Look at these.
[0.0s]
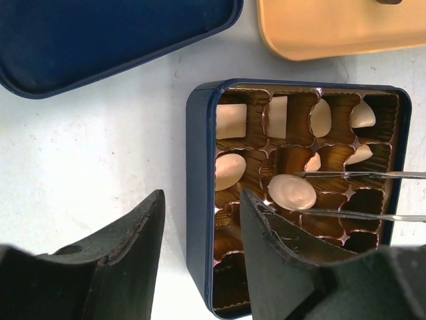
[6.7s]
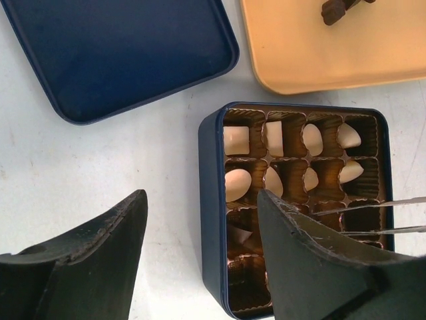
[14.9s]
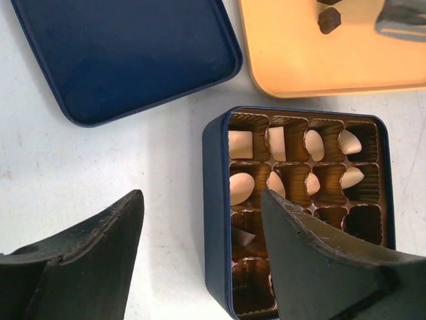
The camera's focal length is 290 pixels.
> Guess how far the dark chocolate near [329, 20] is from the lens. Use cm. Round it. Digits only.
34
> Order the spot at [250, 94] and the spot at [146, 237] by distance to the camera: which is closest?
spot at [146, 237]
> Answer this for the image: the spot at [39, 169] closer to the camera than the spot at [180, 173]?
yes
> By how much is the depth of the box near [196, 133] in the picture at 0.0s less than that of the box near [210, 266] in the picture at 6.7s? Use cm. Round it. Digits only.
5
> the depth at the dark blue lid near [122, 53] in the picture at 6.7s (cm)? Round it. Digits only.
27
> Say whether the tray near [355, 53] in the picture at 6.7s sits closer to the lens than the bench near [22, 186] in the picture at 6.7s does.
no
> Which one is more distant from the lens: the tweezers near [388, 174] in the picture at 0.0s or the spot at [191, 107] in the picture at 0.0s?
tweezers near [388, 174] in the picture at 0.0s
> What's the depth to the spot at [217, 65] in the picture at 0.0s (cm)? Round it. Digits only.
24
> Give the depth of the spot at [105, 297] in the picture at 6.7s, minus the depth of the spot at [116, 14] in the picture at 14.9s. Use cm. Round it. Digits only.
-19
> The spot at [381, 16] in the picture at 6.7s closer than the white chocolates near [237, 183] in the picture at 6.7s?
no
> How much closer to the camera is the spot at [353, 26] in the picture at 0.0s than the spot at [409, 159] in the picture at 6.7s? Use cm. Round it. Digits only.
10
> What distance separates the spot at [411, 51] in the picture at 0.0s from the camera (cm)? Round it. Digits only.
31
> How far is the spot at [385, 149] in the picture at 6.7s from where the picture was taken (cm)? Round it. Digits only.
29
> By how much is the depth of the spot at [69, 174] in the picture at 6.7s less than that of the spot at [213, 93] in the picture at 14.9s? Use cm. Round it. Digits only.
5
